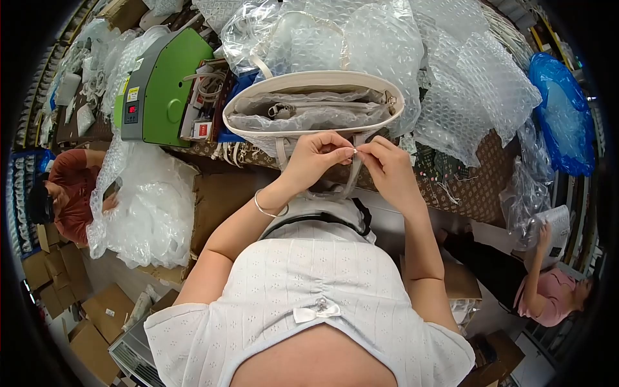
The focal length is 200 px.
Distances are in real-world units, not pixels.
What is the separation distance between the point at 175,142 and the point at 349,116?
1.771ft

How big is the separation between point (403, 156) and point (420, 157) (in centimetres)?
41.2

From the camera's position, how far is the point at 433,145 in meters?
0.499

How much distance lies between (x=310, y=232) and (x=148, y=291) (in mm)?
2516

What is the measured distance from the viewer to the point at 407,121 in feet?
1.535

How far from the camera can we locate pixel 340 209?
44.5 cm

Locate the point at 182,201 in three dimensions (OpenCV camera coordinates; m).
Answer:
(-0.497, 0.000, 0.654)

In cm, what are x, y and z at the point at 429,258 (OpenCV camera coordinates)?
(20.7, 10.0, 29.4)

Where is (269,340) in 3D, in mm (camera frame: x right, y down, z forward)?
(-38, 126, 146)

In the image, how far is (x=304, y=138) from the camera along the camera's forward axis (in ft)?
0.913

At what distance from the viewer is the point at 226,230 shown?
1.078 feet

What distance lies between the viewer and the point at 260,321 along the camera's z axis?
0.516 ft

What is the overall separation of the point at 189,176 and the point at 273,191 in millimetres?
721

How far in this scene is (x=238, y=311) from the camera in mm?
168

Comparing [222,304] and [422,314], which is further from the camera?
[422,314]

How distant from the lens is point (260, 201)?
0.306 m

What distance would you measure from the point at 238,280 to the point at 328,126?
33.2 centimetres

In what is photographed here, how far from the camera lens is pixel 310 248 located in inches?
10.23

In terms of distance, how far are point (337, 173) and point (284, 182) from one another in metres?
0.325
